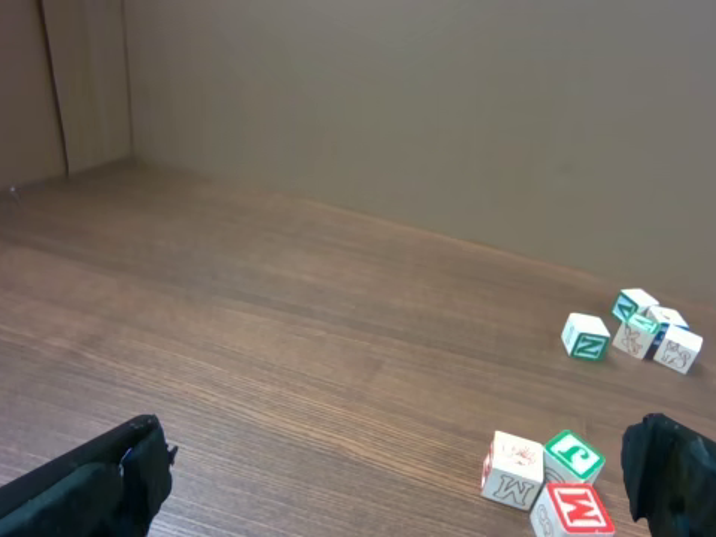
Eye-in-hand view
Q1. Which object lies further away from the lens, the surface at (x=69, y=331) or the surface at (x=117, y=264)? Answer in a sentence.
A1. When the surface at (x=69, y=331) and the surface at (x=117, y=264) are compared by camera distance, the farther is the surface at (x=117, y=264).

Q2. Which object lies further away from the lens, the surface at (x=528, y=173) or the surface at (x=187, y=188)? Answer in a sentence.
A2. When the surface at (x=528, y=173) and the surface at (x=187, y=188) are compared by camera distance, the farther is the surface at (x=187, y=188).

Q3. Is the surface at (x=6, y=52) at less than 100 centimetres from the camera?
A3. Yes.

Q4. How far away from the viewer does the surface at (x=66, y=182) sit? Answer in a sentence.
A4. From the viewpoint of this photo, the surface at (x=66, y=182) is 61.7 centimetres away.

Q5. What depth would a depth sensor at the camera report for the surface at (x=352, y=254)? Answer in a sentence.
A5. The z-distance from the camera to the surface at (x=352, y=254) is 54.6 centimetres.

